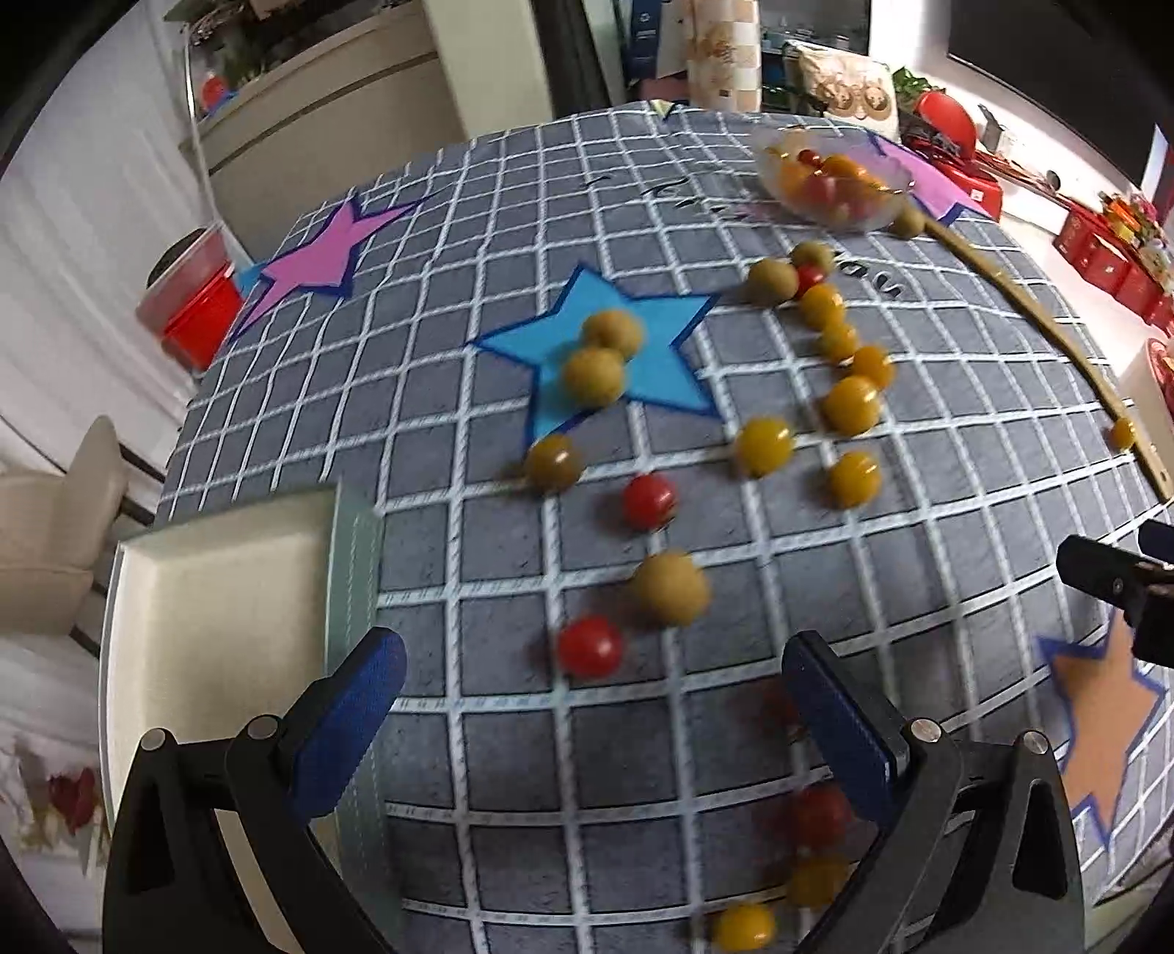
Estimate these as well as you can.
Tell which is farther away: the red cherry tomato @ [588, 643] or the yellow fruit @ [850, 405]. the yellow fruit
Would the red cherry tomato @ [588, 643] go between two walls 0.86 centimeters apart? no
